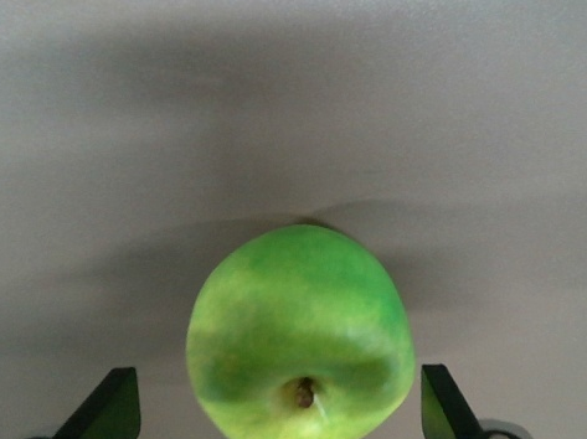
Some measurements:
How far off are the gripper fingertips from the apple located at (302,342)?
2.1 centimeters

